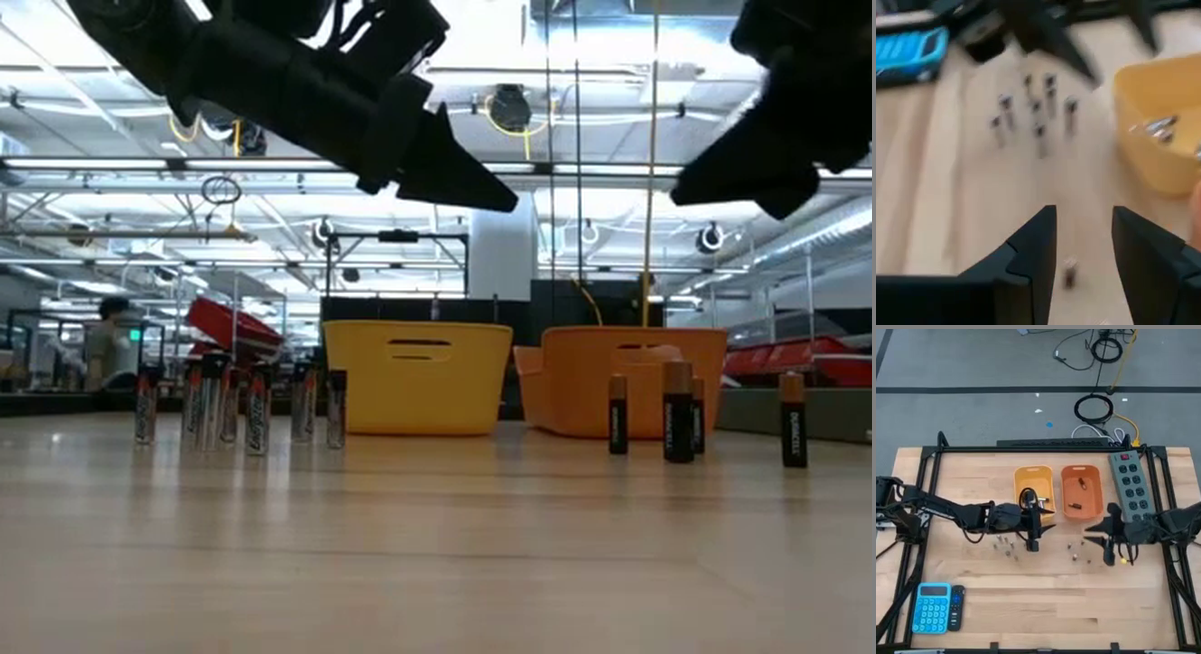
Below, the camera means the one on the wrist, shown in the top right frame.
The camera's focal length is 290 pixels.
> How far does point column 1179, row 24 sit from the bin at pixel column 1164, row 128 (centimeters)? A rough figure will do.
32cm.
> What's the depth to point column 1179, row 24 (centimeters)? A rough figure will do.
54cm.
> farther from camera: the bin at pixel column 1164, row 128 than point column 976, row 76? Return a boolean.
False
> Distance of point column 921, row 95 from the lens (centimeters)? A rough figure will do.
46cm.
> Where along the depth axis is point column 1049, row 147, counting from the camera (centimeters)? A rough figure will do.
35cm.
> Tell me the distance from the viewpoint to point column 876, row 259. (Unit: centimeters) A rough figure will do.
27cm.
